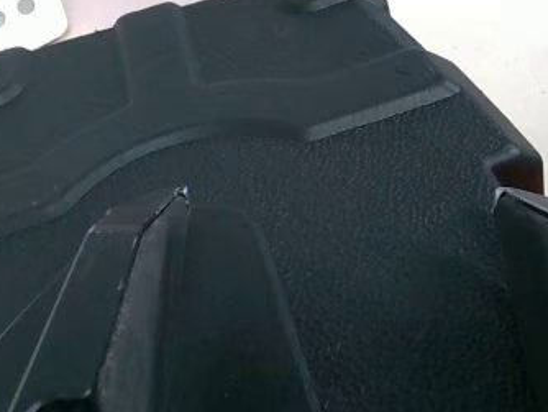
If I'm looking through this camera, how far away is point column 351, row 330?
Approx. 0.100 m.

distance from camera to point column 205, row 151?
Approx. 0.138 m.

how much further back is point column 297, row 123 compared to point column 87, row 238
Approx. 0.054 m.

